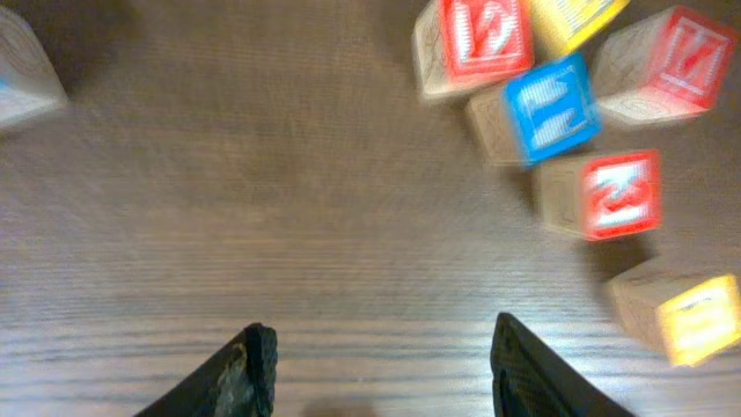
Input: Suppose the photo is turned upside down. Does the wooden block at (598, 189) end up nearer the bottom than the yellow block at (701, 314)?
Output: yes
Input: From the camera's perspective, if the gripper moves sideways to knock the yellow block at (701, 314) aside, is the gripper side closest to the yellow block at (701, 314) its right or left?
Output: right
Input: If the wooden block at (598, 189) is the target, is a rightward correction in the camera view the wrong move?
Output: no
